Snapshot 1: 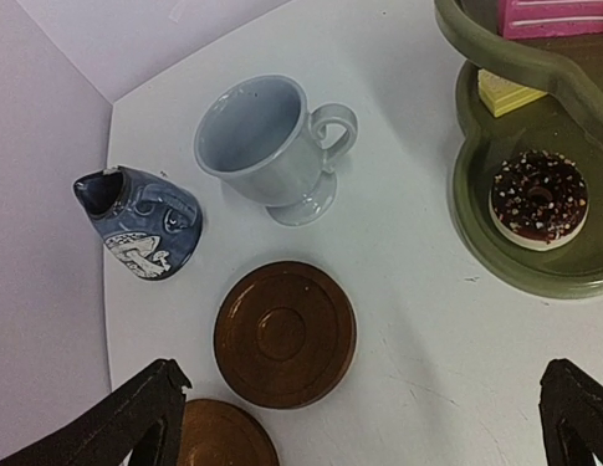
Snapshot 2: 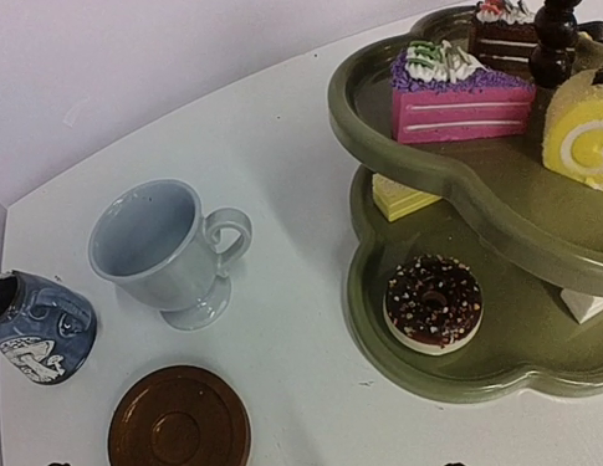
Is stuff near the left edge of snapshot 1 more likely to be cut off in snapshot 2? Yes
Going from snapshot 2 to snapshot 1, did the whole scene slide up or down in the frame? Up
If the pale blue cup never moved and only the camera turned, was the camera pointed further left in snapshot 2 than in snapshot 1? No
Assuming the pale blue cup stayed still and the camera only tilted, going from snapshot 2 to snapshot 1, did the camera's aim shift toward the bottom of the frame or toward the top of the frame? Toward the bottom of the frame
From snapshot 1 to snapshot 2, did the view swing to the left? No
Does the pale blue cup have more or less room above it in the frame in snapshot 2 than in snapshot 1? More
